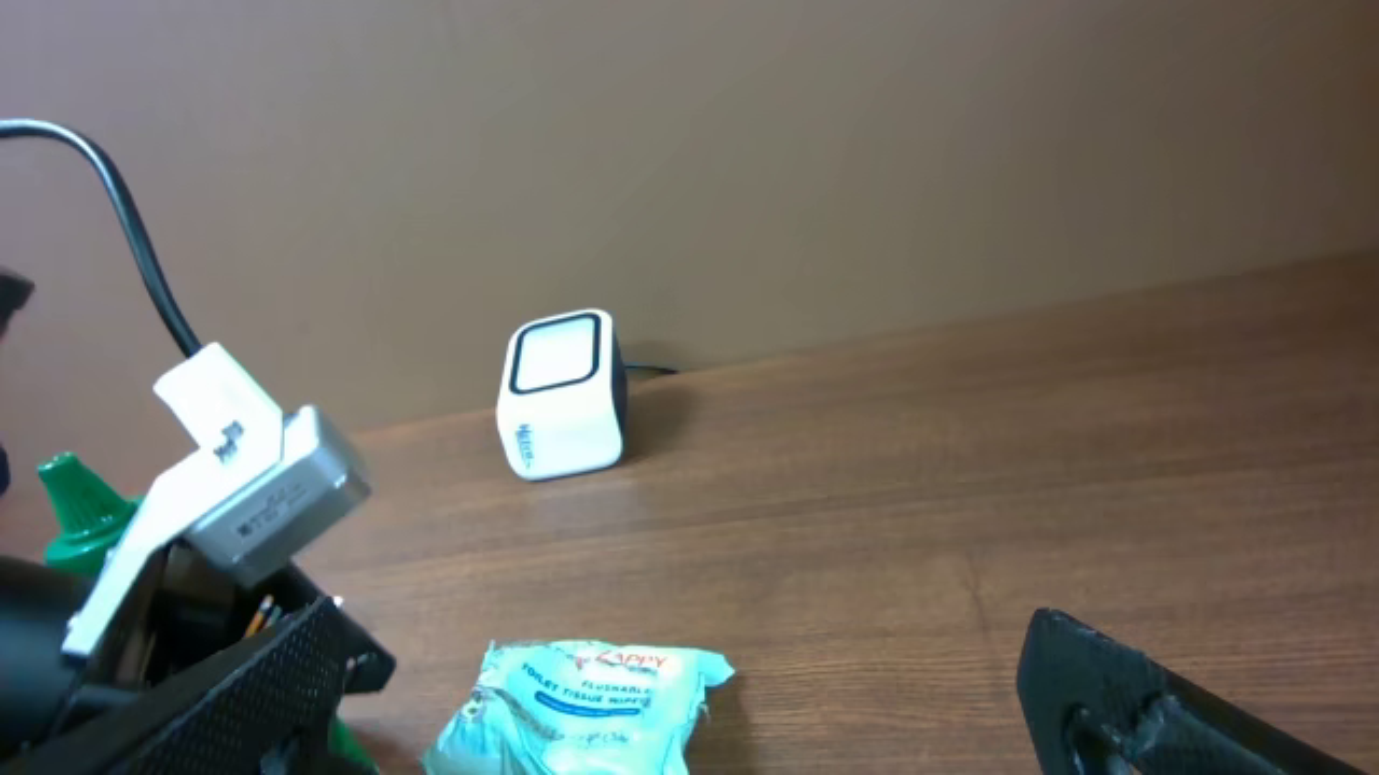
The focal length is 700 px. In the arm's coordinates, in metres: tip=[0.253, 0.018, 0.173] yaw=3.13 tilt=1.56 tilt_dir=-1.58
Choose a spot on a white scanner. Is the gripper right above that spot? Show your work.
White scanner: pixel (565, 397)
Going straight down, the gripper lands: below the image
Gap right in the image ≈ -0.121 m
Gap up in the image ≈ 0.384 m
Image right, in the arm's axes = (cos(yaw), sin(yaw)) = (cos(3.13), sin(3.13)) = (-1.000, 0.012)
Image up, in the arm's axes = (-sin(yaw), cos(yaw)) = (-0.012, -1.000)
Move = gap right × image right + gap up × image up = -0.121 × (-1.000, 0.012) + 0.384 × (-0.012, -1.000) = (0.116, -0.385) m
Goal = tip + move = (0.253, 0.018) + (0.116, -0.385) = (0.369, -0.367) m
Length of the move = √(0.116² + (-0.385)²) = 0.402 m
Lined up (within 0.02 m)? 0.402 ≥ 0.02, so no
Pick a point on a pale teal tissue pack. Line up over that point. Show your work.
Pale teal tissue pack: pixel (582, 707)
Going straight down, the gripper lands: below the image
Gap right in the image ≈ -0.082 m
Gap up in the image ≈ 0.134 m
Image right, in the arm's axes = (cos(yaw), sin(yaw)) = (cos(3.13), sin(3.13)) = (-1.000, 0.012)
Image up, in the arm's axes = (-sin(yaw), cos(yaw)) = (-0.012, -1.000)
Move = gap right × image right + gap up × image up = -0.082 × (-1.000, 0.012) + 0.134 × (-0.012, -1.000) = (0.080, -0.135) m
Goal = tip + move = (0.253, 0.018) + (0.080, -0.135) = (0.333, -0.117) m
Length of the move = √(0.080² + (-0.135)²) = 0.157 m
Lined up before the move (within 0.02 m)? 0.157 ≥ 0.02, so no
